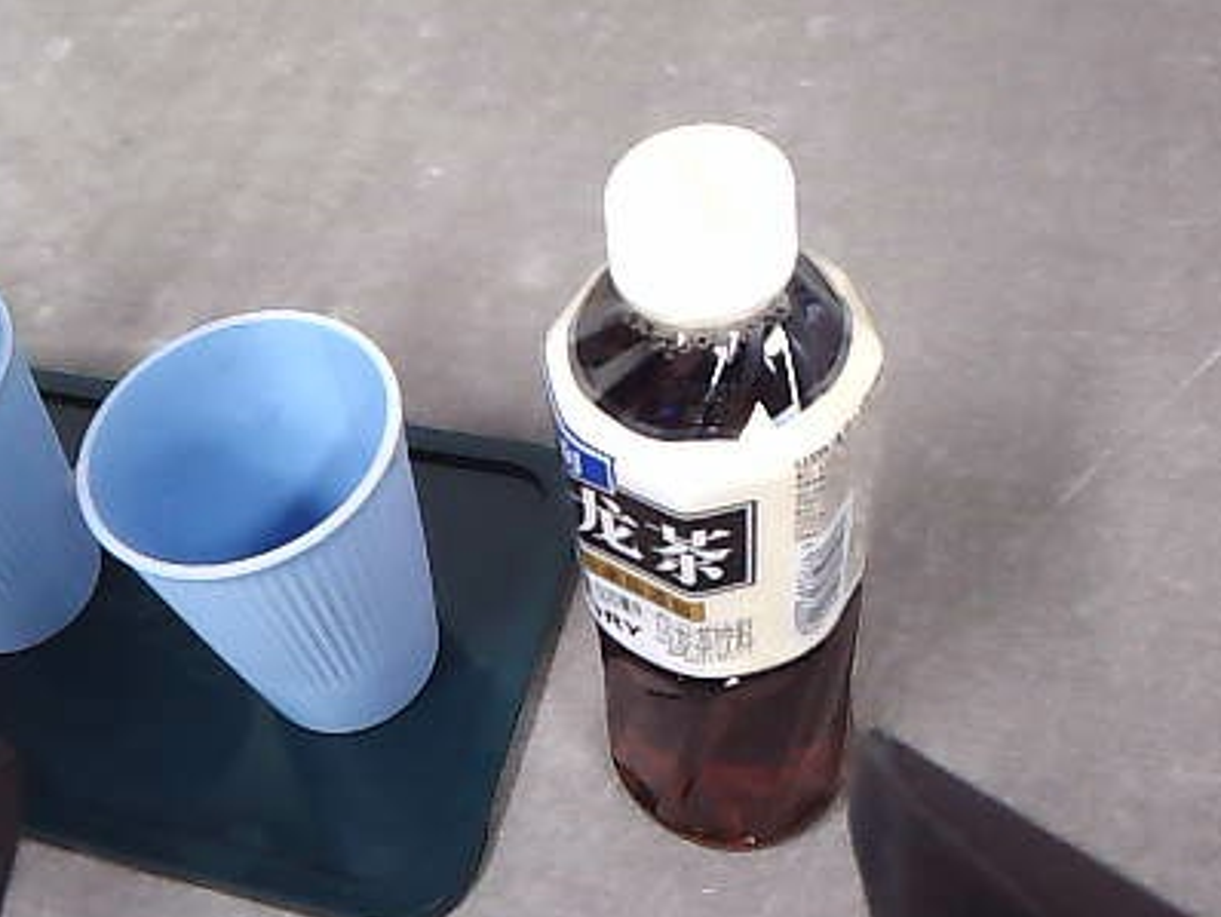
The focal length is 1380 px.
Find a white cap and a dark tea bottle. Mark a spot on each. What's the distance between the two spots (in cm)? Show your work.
White cap: at (704, 194), depth: about 22.3 cm
Dark tea bottle: at (710, 363), depth: about 23.3 cm
Difference across the image: about 2.7 cm
Depth difference = 23.3 - 22.3 = 1.0 cm
Total distance = sqrt(difference across the image^2 + depth difference^2) = sqrt(2.7^2 + 1.0^2) = 2.9 cm
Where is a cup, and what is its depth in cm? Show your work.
Position in the image: (240, 470)
Edges: (149, 360), (438, 635)
Span in pixels = sqrt((438 - 149)^2 + (635 - 360)^2) = 399 px
Physical span: about 11.3 cm
Distance = focal length * physical span / span in pixels = 1380 * 11.3 / 399 = 39.1 cm
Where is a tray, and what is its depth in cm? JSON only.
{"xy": [167, 768], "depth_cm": 40.9}
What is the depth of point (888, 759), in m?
0.12
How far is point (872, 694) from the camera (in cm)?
38.4
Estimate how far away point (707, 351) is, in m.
0.23
